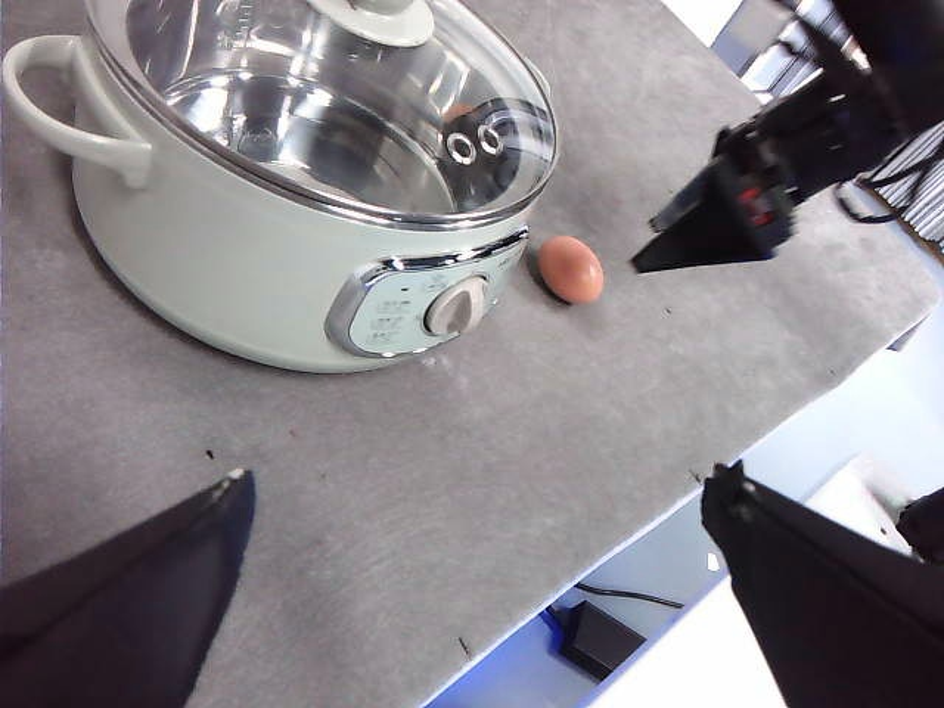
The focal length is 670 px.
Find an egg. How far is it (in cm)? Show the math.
Location: (571, 269)
Opposite edges: (555, 238), (587, 303)
Span in pixels = sqrt((587 - 555)**2 + (303 - 238)**2) = 72 px
Actual span ~ 5.6 cm
Depth = focal length * actual span / span in pixels = 670 * 5.6 / 72 = 52.1 cm
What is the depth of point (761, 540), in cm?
11.1
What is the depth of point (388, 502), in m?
0.36
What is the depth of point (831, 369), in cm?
63.5
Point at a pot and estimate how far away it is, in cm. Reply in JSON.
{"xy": [282, 282], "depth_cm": 29.9}
